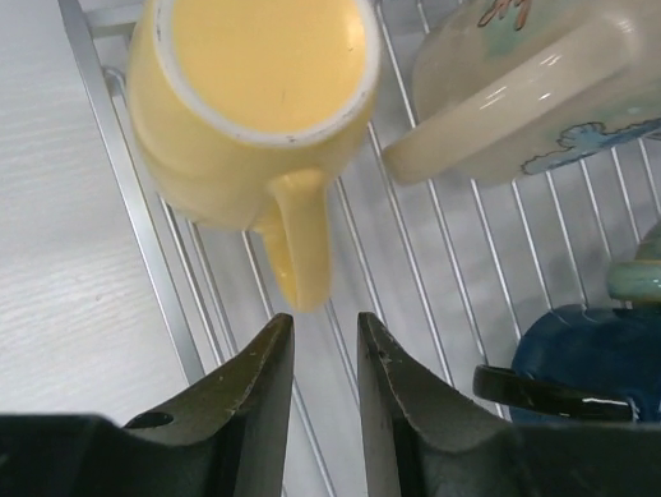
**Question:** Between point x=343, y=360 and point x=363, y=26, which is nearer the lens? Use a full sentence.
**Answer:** In this photo, of point x=363, y=26 and point x=343, y=360, the one closer to the camera is point x=363, y=26.

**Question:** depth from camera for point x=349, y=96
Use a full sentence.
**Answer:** From the look of it, point x=349, y=96 is 0.124 meters from the camera.

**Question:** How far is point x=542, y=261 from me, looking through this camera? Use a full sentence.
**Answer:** The distance from the camera to point x=542, y=261 comes out to 0.314 meters.

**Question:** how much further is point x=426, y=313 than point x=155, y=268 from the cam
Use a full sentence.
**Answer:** Point x=426, y=313 sits deeper in the scene than point x=155, y=268, by 0.114 meters.

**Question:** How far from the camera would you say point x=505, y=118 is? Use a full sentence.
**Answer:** The distance from the camera to point x=505, y=118 comes out to 0.161 meters.

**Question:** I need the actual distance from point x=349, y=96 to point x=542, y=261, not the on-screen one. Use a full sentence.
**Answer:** The distance separating point x=349, y=96 and point x=542, y=261 is roughly 0.234 meters.

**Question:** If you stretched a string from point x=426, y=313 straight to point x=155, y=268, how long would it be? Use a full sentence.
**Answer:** In the real scene, point x=426, y=313 and point x=155, y=268 are separated by 0.166 meters, point to point.

